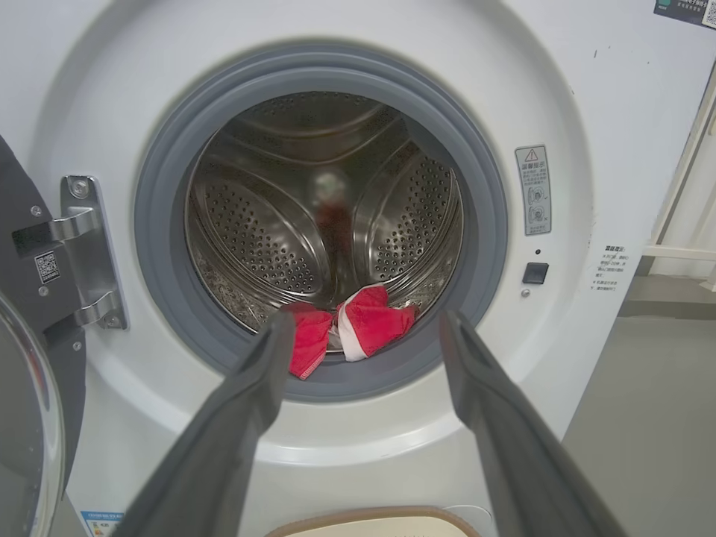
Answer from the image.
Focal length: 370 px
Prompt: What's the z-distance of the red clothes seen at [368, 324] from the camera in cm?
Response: 42.9

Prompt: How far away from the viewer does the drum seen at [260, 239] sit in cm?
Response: 70.3

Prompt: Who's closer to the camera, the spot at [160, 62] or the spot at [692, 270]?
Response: spot at [160, 62]

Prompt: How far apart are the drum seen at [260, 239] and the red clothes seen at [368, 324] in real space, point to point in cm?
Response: 36.1

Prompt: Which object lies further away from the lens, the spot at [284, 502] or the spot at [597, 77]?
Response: spot at [284, 502]

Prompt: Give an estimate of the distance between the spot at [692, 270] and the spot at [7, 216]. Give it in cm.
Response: 186.8

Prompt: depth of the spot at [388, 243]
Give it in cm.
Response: 69.6

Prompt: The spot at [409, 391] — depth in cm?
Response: 39.9

